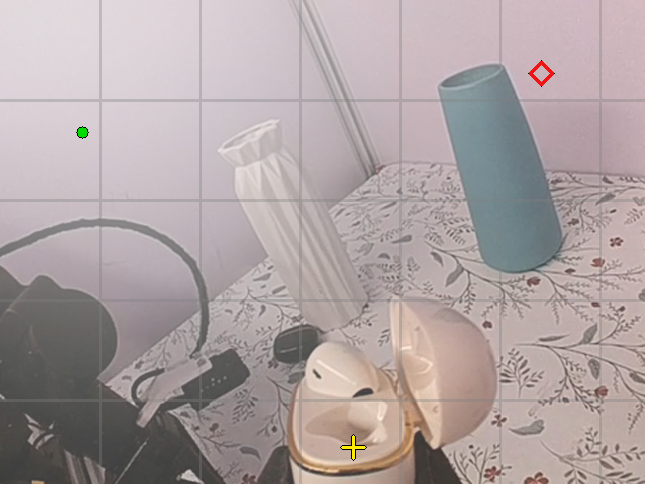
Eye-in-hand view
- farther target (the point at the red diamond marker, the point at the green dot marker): the point at the green dot marker
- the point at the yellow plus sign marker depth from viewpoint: 75 mm
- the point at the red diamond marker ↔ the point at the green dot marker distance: 667 mm
